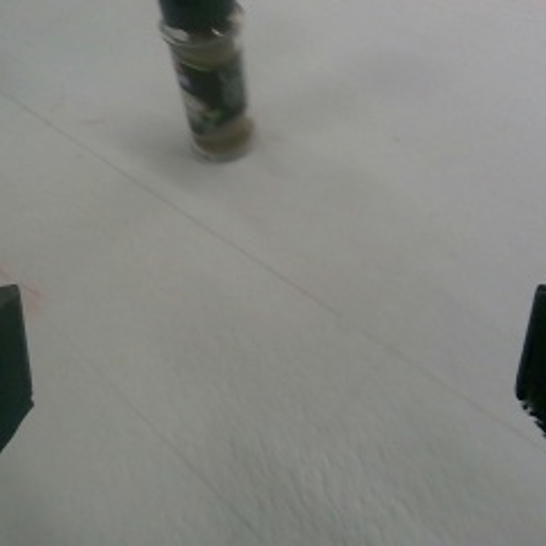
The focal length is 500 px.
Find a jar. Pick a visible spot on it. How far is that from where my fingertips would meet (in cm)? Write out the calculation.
Where the fingertips would meet: pixel (265, 301), depth ≈ 11.2 cm
Jar: pixel (212, 96), depth ≈ 26.0 cm
Ahead = object depth - fingertip depth = 26.0 - 11.2 = 14.8 cm
Right of the fingertips ≈ -1.6 cm
Down from the fingertips ≈ -9.9 cm
Distance = sqrt(ahead^2 + right^2 + down^2) = sqrt(14.8^2 + (-1.6)^2 + (-9.9)^2) = 17.9 cm
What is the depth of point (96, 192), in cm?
29.8
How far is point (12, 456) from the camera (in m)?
0.210
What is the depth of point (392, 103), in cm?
30.6
